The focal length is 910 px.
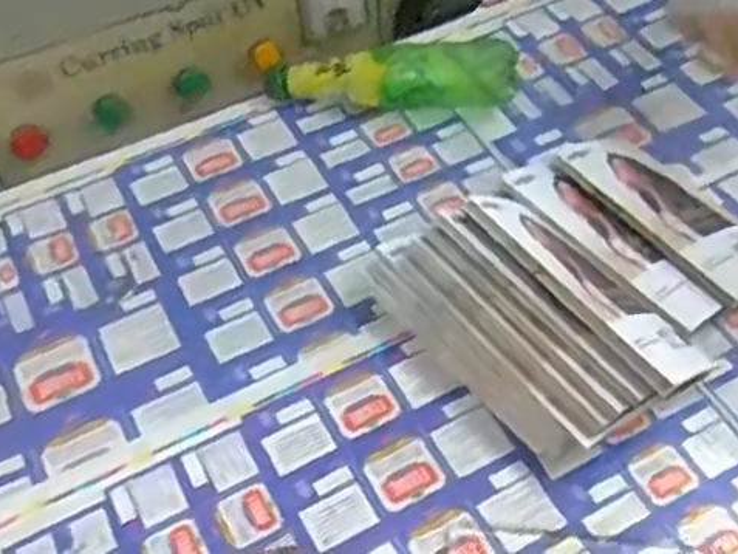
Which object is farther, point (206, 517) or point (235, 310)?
point (235, 310)

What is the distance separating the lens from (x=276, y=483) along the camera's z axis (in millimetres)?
590

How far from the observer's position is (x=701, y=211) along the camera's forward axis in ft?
2.305

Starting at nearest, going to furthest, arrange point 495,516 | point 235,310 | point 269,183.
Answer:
point 495,516 → point 235,310 → point 269,183

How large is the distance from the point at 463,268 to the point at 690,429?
0.611ft

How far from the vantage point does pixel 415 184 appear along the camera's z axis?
2.435 feet

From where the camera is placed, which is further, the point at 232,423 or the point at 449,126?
the point at 449,126

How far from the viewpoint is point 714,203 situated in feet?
2.340

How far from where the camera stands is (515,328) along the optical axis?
578mm

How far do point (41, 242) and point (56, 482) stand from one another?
0.709 feet

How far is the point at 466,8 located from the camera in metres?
0.905

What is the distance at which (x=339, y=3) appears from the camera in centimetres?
86.5

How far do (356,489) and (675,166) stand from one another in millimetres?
385

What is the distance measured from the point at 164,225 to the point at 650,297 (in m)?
0.381

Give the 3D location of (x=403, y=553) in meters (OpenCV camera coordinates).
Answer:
(0.021, 0.169, 0.556)

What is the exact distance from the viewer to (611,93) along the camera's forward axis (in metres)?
0.804

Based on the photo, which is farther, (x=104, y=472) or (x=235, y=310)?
(x=235, y=310)

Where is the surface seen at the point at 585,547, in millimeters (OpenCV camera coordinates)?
(132, 164, 550)

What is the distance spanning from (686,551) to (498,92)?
41.7 centimetres

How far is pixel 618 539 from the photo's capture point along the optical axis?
1.810ft

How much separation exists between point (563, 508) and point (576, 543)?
0.027 metres

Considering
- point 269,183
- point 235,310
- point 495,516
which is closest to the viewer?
point 495,516

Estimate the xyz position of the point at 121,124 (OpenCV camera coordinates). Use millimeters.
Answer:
(-224, -138, 828)
